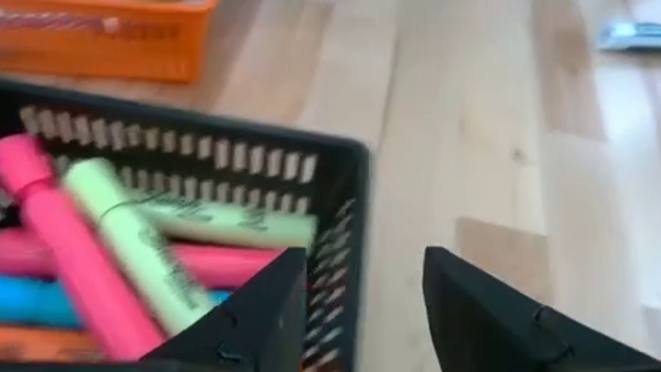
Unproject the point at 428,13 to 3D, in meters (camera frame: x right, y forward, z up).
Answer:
(0.066, 0.318, 0.117)

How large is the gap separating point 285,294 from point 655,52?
14.30 inches

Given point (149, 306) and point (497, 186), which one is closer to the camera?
point (149, 306)

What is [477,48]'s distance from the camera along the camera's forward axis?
30.4cm

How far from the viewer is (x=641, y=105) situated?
296mm

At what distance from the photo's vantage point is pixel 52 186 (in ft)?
0.560

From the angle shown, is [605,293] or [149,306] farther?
[605,293]

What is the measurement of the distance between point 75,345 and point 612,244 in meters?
0.241

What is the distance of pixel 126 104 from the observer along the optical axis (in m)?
0.171

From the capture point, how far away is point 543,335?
66 mm

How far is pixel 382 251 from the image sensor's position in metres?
0.213

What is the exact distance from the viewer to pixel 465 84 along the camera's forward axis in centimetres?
28.3

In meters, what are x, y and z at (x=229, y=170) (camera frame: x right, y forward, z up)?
(-0.041, 0.187, 0.006)

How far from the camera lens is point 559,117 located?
0.279 metres

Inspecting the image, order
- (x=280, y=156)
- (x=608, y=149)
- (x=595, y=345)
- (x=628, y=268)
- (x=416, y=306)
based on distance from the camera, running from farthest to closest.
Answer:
1. (x=608, y=149)
2. (x=628, y=268)
3. (x=416, y=306)
4. (x=280, y=156)
5. (x=595, y=345)

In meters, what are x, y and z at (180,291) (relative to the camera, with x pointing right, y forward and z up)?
(-0.049, 0.152, -0.035)

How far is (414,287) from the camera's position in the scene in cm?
20.5

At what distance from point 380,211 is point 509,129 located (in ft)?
0.327

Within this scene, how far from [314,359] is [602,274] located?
151 millimetres

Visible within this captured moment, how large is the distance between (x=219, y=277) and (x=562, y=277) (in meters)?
0.157

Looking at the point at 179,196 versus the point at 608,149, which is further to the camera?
the point at 608,149

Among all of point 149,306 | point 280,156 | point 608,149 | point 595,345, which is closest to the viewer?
point 595,345

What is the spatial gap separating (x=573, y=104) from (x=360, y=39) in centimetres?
13.7
